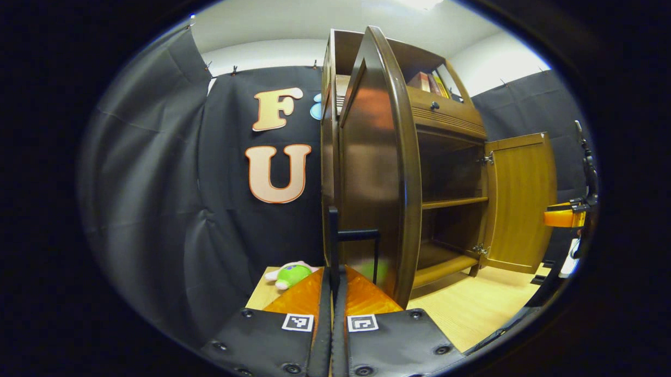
camera to the spot at (238, 131) distance pls
I need it in cm.
=> Approximately 81.2 centimeters.
How far into the scene is the spot at (294, 242), counting from the camera (cm)?
=> The camera is 85.0 centimeters from the spot at (294, 242).
Distance of the spot at (294, 242) relative to the spot at (402, 125) (cm)?
=> Roughly 85.0 centimeters.
Depth comparison between the spot at (402, 125) and the spot at (440, 79): which is farther?
=> I think the spot at (440, 79).
The spot at (323, 274) — depth (cm)?
=> Close to 12.6 centimeters.
depth from camera for the spot at (443, 87)
I need it in cm.
=> It's about 60.2 centimeters away.
